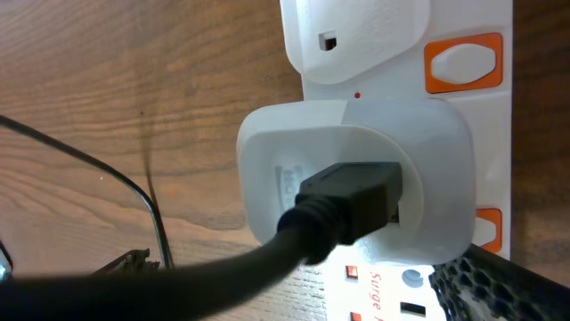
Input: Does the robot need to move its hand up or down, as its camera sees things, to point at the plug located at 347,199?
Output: up
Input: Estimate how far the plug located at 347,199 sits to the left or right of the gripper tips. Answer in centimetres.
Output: right by 1 centimetre
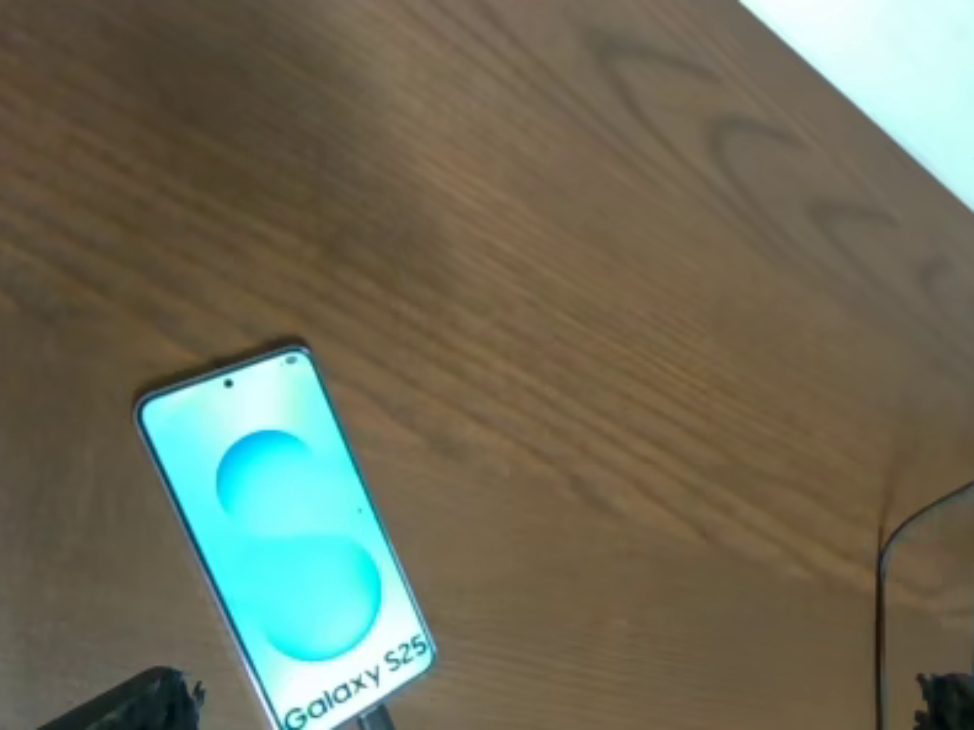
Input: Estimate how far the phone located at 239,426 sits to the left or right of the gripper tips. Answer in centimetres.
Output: left by 12 centimetres
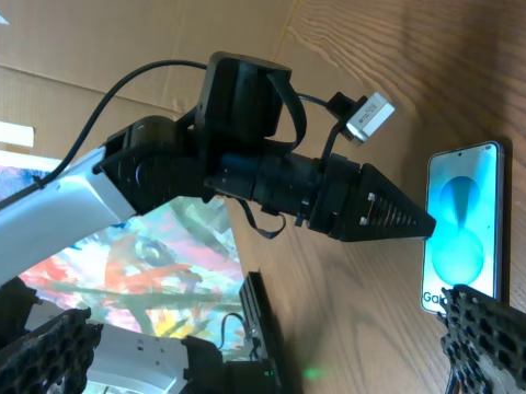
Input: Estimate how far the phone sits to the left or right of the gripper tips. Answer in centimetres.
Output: right by 18 centimetres
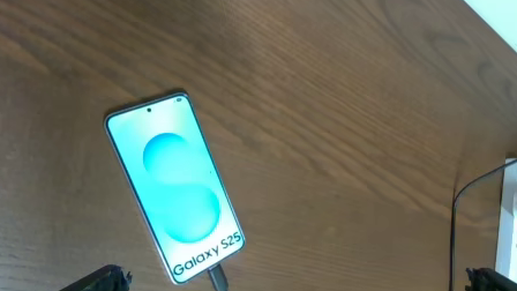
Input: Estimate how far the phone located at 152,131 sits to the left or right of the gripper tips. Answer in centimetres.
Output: left by 11 centimetres
